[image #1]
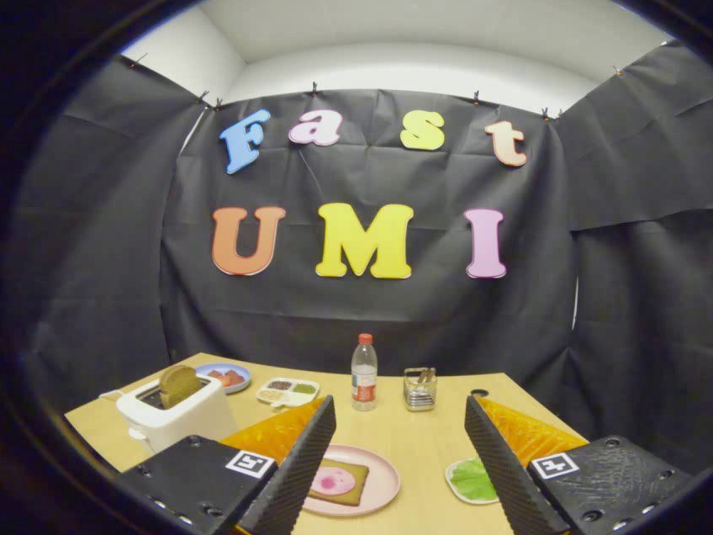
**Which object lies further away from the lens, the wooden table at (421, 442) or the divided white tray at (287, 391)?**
Probably the divided white tray.

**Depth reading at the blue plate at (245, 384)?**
It's 66.8cm away.

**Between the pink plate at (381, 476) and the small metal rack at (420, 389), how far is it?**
Approximately 32.9cm.

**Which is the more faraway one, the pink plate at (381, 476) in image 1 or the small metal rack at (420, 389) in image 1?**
My answer is the small metal rack.

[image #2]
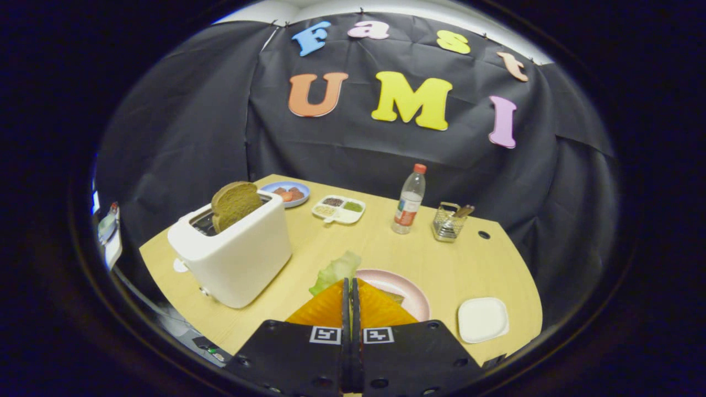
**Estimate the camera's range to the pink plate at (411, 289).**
Depth: 28.5cm.

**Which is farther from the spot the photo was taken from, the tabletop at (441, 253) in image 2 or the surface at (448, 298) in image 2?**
The tabletop at (441, 253) in image 2 lies farther out.

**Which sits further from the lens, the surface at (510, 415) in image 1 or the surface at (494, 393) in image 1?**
The surface at (494, 393) in image 1 is more distant.

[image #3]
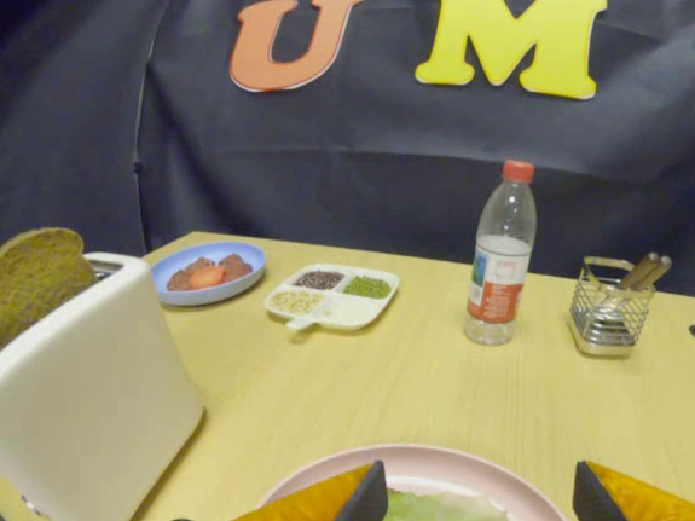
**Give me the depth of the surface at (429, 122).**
The camera is 72.4cm from the surface at (429, 122).

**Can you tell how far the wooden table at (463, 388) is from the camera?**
The depth is 34.8cm.

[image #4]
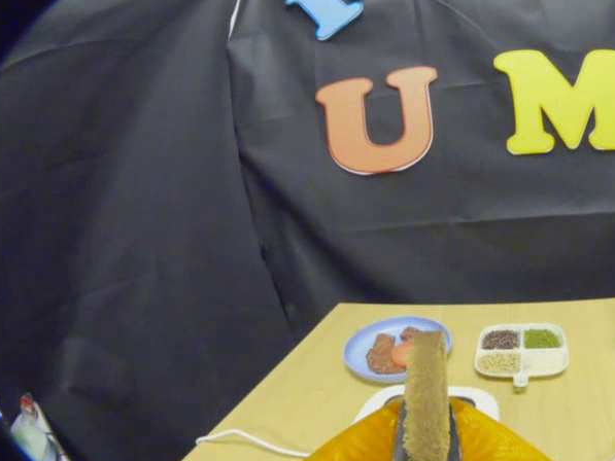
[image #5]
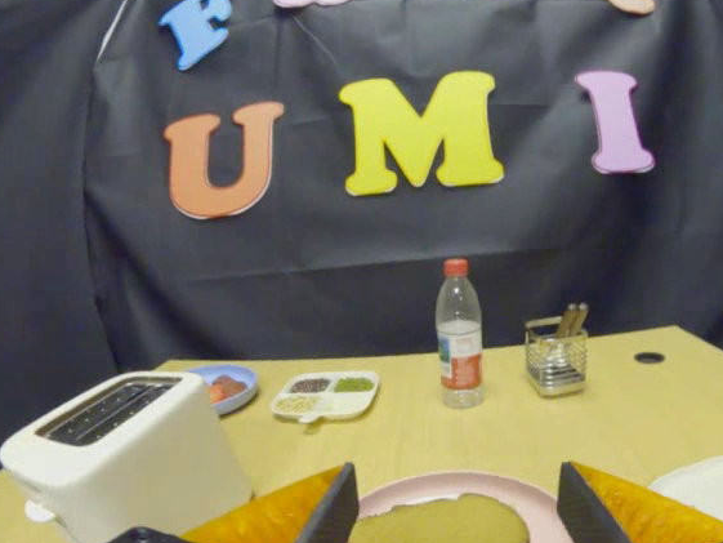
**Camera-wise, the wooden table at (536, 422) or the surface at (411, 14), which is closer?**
The wooden table at (536, 422) is the nearer one.

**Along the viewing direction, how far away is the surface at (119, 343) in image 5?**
96.1cm, roughly.

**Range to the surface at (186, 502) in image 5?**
It's 24.7cm away.

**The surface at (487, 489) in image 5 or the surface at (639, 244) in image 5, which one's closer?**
The closer one is the surface at (487, 489) in image 5.

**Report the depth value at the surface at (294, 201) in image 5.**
It's roughly 93.5cm from the lens.

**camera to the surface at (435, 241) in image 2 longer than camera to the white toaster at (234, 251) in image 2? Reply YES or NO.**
YES

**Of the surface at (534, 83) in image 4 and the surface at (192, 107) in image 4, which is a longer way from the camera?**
The more distant is the surface at (192, 107) in image 4.

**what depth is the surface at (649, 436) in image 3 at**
23.6cm, roughly.

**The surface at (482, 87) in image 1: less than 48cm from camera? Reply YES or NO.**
NO

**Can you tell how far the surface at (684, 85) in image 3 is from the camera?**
That's 48.6cm.

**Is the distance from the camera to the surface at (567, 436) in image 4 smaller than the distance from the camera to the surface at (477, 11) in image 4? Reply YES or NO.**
YES

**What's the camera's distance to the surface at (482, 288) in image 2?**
30.1cm, roughly.

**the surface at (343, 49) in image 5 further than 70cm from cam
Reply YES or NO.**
YES

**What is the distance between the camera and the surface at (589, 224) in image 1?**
Around 75.9cm.

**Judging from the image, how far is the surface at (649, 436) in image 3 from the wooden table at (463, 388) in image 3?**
It's about 19.3cm.

